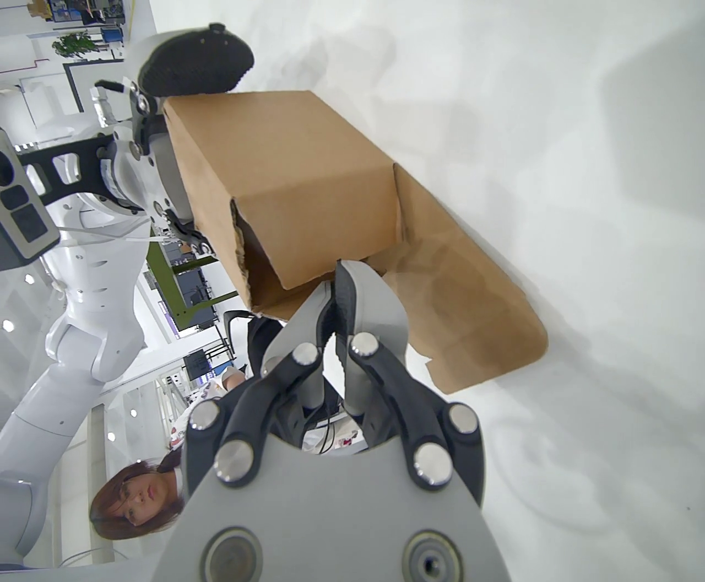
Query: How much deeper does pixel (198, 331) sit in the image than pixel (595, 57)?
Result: Pixel (198, 331) is 4.606 m farther back.
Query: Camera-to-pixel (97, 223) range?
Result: Approximately 0.238 m.
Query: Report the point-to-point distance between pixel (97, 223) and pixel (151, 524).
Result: Estimated: 0.927 m.
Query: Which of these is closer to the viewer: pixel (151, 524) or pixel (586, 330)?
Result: Pixel (586, 330) sits closer.
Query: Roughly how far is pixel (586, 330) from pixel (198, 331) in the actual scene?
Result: Just about 5.460 m.
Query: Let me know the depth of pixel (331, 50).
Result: Maybe 0.134 m.
